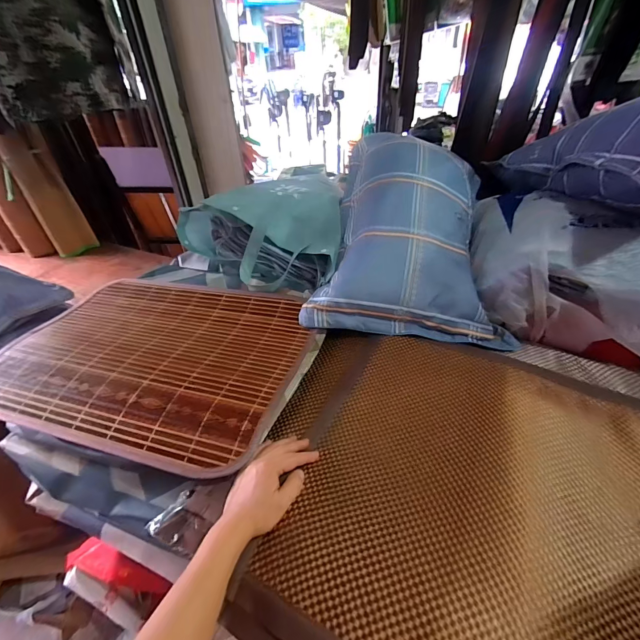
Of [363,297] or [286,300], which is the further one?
[286,300]

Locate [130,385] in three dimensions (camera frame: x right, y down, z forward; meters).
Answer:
(-0.319, 0.109, 0.570)

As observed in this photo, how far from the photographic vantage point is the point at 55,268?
1.61m

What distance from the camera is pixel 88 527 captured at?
0.68 meters

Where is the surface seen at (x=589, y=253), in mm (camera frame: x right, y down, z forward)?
(437, -108, 557)

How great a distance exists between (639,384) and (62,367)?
1.02 meters

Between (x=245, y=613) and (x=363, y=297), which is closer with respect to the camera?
(x=245, y=613)

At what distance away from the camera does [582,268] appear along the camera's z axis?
55.5 centimetres

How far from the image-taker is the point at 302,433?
0.52 m

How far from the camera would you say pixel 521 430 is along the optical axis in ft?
1.69

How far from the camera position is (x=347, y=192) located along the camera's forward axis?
0.85 metres

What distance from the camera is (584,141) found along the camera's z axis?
68.1cm

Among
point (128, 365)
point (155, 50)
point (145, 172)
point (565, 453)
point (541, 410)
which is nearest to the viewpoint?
point (565, 453)

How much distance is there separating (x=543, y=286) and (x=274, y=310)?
1.642 ft

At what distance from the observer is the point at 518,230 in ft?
2.08

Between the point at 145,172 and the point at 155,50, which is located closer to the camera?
the point at 155,50

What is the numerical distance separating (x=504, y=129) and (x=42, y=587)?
186.7cm

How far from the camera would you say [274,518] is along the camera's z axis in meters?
0.41

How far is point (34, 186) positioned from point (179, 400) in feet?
5.41

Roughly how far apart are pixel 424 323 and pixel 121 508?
61.3cm

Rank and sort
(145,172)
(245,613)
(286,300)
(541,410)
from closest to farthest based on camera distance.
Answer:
(245,613), (541,410), (286,300), (145,172)

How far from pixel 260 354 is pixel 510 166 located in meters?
0.83

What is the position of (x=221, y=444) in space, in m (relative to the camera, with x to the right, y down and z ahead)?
(-0.140, 0.175, 0.480)
